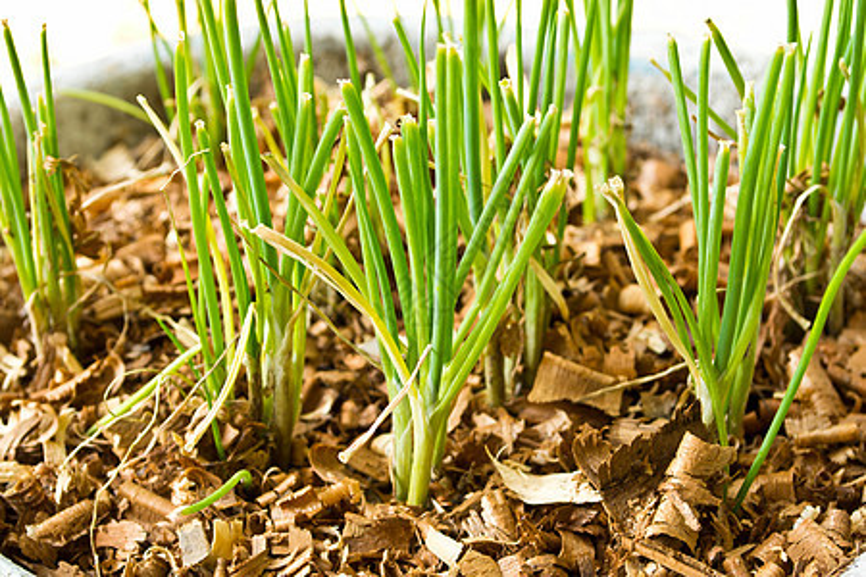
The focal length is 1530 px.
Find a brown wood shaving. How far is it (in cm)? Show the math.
Position in the image: (574, 385)
Edge pixels: (537, 374), (620, 399)
Apparent size = sqrt((620 - 537)^2 + (399 - 374)^2) = 87 px
Physical size ≈ 3.1 cm
Depth = focal length * physical size / apparent size = 1530 * 3.1 / 87 = 54.5 cm
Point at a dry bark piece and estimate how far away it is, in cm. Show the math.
Position in the image: (632, 466)
Edge pixels: (597, 489), (699, 418)
Apparent size = sqrt((699 - 597)^2 + (489 - 418)^2) = 124 px
Physical size ≈ 3.8 cm
Depth = focal length * physical size / apparent size = 1530 * 3.8 / 124 = 46.9 cm
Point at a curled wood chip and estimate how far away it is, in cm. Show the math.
Position in the image: (547, 487)
Edge pixels: (499, 474), (599, 495)
Apparent size = sqrt((599 - 499)^2 + (495 - 474)^2) = 102 px
Physical size ≈ 3.3 cm
Depth = focal length * physical size / apparent size = 1530 * 3.3 / 102 = 49.5 cm
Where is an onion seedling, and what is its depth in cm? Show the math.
Position in the image: (432, 260)
Edge pixels: (408, 499), (451, 45)
Apparent size = sqrt((451 - 408)^2 + (499 - 45)^2) = 456 px
Physical size ≈ 13.9 cm
Depth = focal length * physical size / apparent size = 1530 * 13.9 / 456 = 46.6 cm
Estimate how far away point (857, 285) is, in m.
0.605
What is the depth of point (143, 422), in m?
0.533
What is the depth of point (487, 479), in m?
0.521
